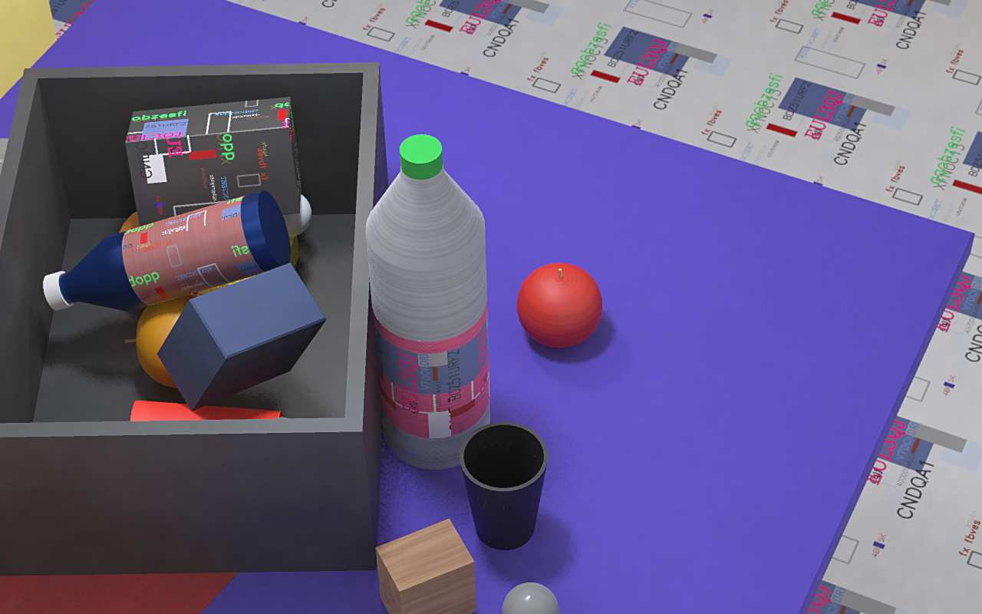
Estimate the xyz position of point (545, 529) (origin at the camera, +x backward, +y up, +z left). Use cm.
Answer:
(-159.5, -17.4, -4.3)

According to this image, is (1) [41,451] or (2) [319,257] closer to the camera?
(1) [41,451]

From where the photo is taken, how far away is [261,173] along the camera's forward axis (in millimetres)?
1675

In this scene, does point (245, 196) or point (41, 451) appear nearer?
point (41, 451)

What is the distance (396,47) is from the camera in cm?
336.0

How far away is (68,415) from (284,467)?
28.4cm

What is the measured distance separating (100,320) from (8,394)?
17.3 centimetres

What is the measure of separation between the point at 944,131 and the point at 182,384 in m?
1.900

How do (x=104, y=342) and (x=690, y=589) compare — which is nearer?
(x=690, y=589)

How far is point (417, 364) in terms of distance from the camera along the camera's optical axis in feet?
5.061

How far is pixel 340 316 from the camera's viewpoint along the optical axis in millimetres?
1746

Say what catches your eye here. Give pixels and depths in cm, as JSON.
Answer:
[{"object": "cup", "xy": [504, 467], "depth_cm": 158.3}]

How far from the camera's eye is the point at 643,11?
3.412 m

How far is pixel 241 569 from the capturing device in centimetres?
156.8

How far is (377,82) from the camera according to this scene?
1.698 meters

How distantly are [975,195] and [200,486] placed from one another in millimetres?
1896

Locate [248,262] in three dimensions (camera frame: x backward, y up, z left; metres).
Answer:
(-1.605, 0.035, 0.192)

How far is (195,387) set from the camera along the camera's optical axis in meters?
1.579
